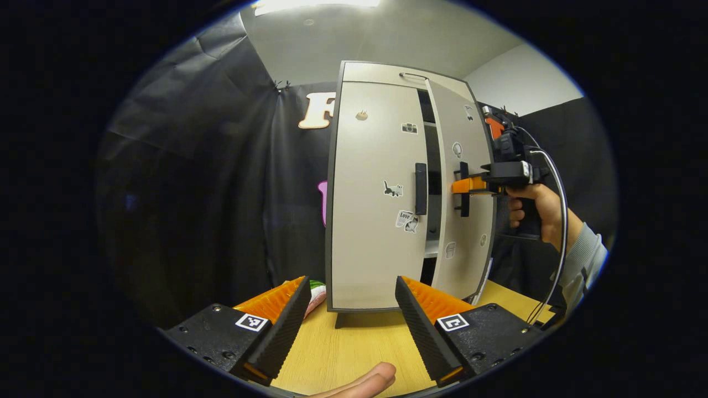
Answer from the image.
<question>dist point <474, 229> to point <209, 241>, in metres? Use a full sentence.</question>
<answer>The real-world distance between point <474, 229> and point <209, 241> is approximately 0.800 metres.</answer>
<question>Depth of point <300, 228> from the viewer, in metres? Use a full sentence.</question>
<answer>From the lens, point <300, 228> is about 0.860 metres away.</answer>
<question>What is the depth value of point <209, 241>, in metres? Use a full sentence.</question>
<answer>Point <209, 241> is at a depth of 0.435 metres.</answer>
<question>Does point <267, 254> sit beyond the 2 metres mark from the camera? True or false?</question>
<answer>false</answer>
